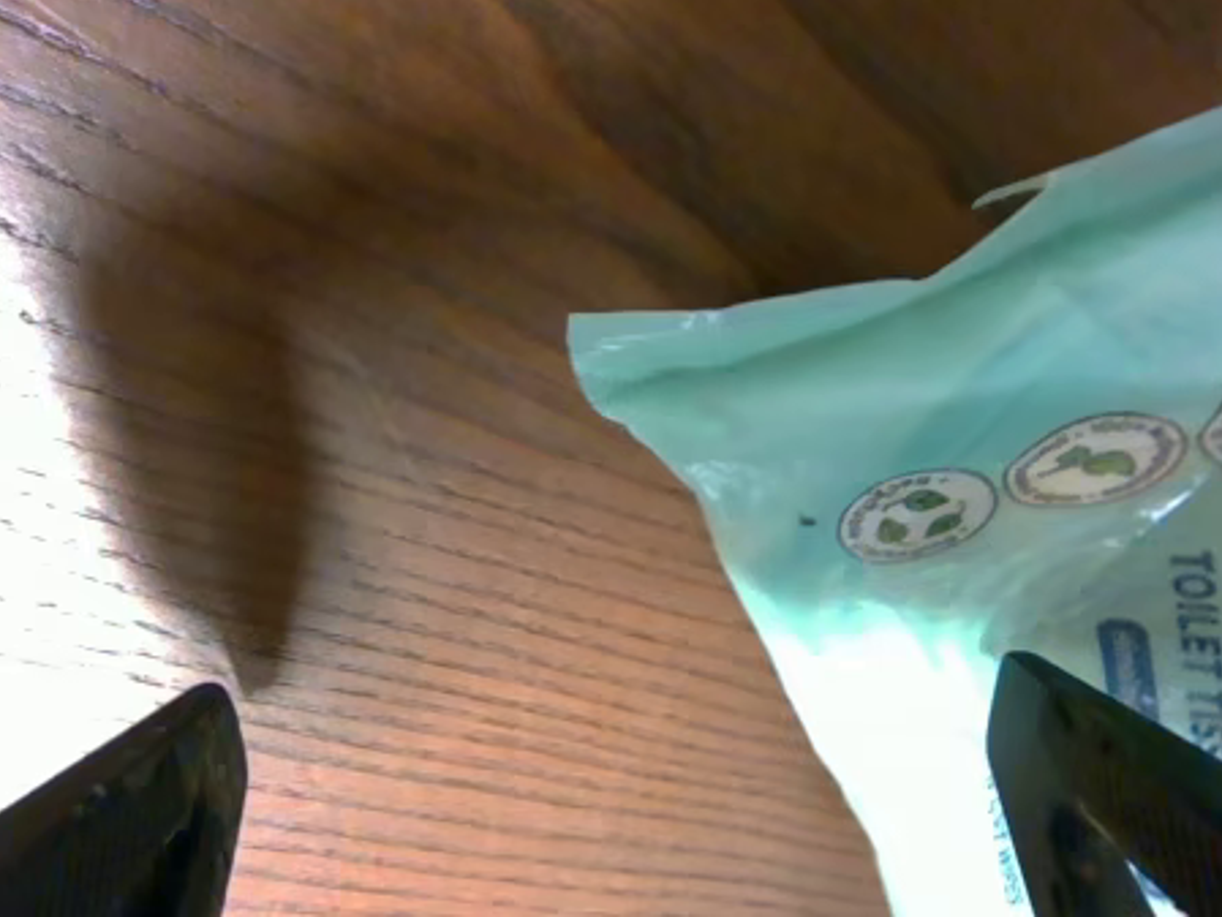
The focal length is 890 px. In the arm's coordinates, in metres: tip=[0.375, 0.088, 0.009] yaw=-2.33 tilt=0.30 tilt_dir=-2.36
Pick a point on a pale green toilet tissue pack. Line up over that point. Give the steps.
Pale green toilet tissue pack: pixel (1095, 453)
Going straight down, the gripper lands at: (546, 635)
Offset right in the image ≈ 0.055 m
Offset up in the image ≈ 0.029 m
Image right, in the arm's axes = (cos(yaw), sin(yaw)) = (cos(-2.33), sin(-2.33)) = (-0.688, -0.725)
Image up, in the arm's axes = (-sin(yaw), cos(yaw)) = (0.725, -0.688)
Move = offset right * image right + offset up * image up = 0.055 * (-0.688, -0.725) + 0.029 * (0.725, -0.688) = (-0.017, -0.060) m
Target = tip + move = (0.375, 0.088) + (-0.017, -0.060) = (0.358, 0.028) m
Length of the move = sqrt((-0.017)^2 + (-0.060)^2) = 0.062 m
Lined up already (within 0.02 m)? 0.062 >= 0.02, so no
